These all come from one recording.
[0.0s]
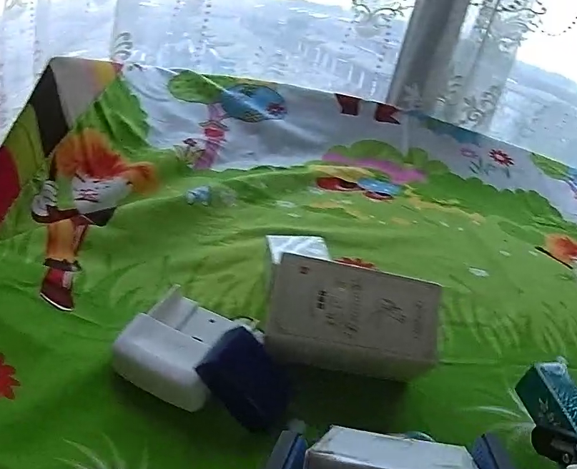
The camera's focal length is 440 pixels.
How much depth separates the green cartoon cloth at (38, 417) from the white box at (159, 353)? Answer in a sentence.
The gap is 0.041 meters.
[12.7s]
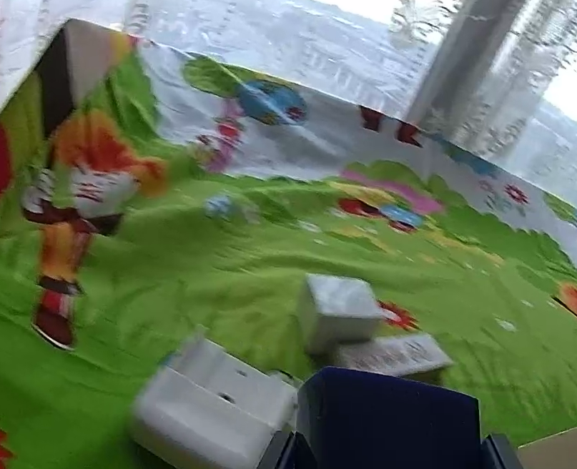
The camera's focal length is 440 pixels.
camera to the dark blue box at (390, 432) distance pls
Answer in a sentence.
It's about 0.093 meters away.
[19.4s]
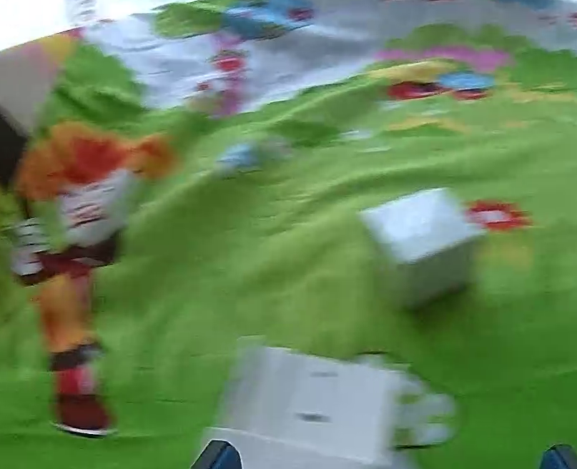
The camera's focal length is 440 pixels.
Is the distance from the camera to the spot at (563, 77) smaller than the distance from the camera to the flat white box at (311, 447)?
No
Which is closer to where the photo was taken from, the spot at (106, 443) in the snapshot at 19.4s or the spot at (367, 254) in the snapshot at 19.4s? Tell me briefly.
Going with the spot at (106, 443) in the snapshot at 19.4s.
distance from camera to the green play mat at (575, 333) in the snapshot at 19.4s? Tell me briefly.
0.175 meters, roughly.
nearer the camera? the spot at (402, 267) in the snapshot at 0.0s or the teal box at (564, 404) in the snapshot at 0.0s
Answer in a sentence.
The teal box at (564, 404) in the snapshot at 0.0s is the nearer one.
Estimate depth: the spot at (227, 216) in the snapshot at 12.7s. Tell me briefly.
Looks like 0.360 meters.
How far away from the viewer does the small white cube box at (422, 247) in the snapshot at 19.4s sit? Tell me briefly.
Roughly 0.185 meters from the viewpoint.
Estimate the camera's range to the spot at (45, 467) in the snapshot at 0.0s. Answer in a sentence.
I'd estimate 0.168 meters.
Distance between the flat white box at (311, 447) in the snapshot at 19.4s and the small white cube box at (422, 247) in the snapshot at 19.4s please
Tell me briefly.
Looks like 0.097 meters.
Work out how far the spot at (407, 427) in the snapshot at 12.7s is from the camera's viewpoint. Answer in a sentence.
The spot at (407, 427) in the snapshot at 12.7s sits about 0.093 meters away.
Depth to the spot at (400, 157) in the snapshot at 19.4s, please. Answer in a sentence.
I'd say 0.296 meters.
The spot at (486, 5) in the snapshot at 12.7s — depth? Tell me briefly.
0.543 meters or so.
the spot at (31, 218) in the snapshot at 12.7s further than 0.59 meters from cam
No
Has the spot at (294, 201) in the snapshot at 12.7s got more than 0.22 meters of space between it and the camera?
Yes
